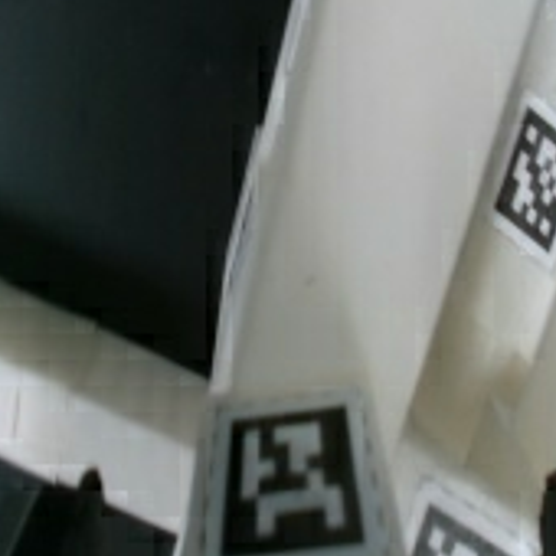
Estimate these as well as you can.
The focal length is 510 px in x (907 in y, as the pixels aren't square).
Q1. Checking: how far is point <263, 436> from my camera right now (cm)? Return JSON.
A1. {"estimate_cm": 8}

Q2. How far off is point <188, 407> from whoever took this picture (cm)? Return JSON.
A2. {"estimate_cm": 19}

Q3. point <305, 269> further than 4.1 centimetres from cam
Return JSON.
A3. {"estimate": true}

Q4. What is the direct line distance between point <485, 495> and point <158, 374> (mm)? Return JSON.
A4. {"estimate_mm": 129}

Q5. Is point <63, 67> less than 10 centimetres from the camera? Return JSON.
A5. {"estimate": false}

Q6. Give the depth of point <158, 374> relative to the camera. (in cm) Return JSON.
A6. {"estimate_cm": 20}

